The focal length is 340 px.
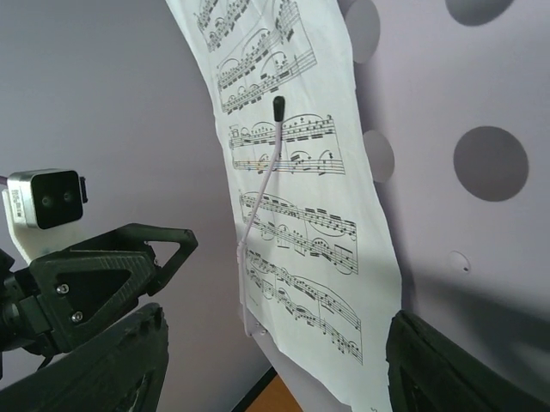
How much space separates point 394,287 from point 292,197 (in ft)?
0.28

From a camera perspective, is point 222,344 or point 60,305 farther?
point 222,344

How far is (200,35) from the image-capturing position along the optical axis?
25.9 cm

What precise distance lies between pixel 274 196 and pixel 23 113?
1.825ft

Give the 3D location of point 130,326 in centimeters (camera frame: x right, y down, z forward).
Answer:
(-3.2, 2.7, 7.5)

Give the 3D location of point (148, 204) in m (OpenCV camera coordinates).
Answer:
(-0.259, 0.001, 0.687)

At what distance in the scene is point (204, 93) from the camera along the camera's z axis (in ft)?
2.48

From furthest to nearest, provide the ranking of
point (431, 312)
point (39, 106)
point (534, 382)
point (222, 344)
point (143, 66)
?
1. point (222, 344)
2. point (143, 66)
3. point (39, 106)
4. point (431, 312)
5. point (534, 382)

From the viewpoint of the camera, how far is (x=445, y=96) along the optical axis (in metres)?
0.09

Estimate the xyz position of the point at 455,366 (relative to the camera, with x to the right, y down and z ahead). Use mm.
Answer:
(33, 30, 62)

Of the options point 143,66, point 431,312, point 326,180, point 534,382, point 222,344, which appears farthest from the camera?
point 222,344

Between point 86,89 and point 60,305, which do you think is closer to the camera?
point 60,305

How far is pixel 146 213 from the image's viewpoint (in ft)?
2.25

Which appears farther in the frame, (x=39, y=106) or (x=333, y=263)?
(x=39, y=106)

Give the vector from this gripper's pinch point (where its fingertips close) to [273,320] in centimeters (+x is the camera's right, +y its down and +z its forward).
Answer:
(-0.2, 5.6, 16.0)

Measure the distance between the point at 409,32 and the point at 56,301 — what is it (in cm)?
24.7

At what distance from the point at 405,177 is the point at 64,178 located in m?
0.25

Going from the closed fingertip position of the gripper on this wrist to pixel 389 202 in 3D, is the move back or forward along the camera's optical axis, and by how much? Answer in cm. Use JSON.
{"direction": "forward", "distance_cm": 3.0}

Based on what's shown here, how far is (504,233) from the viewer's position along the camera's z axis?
0.288 feet

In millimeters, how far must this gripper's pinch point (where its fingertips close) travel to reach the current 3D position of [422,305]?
62

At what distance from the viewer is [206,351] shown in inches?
31.39

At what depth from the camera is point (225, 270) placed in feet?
2.70

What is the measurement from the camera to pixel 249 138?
234 mm

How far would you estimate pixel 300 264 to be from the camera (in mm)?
211

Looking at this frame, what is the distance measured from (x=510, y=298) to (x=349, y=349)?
4.03 inches

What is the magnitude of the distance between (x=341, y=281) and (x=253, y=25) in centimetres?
14.5

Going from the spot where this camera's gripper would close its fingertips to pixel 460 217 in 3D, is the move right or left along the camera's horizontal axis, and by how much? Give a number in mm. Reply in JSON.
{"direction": "right", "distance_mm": 53}
